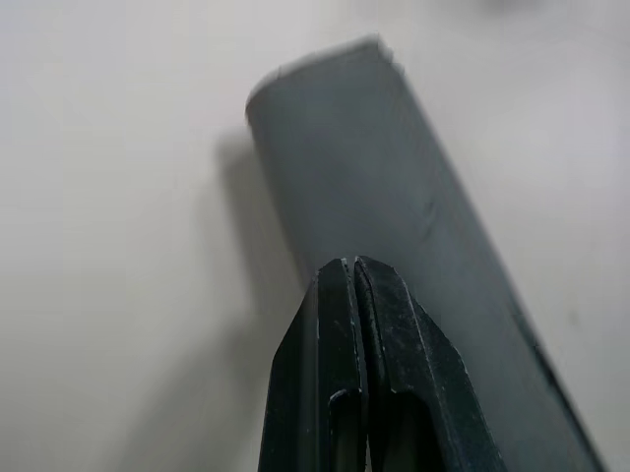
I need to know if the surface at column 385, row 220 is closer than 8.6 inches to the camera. yes
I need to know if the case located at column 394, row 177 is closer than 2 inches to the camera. no
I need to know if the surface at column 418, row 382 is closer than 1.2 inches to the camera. no
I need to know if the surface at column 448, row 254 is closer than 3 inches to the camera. no
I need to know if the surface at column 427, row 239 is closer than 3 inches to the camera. no
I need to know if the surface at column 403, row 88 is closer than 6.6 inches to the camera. yes
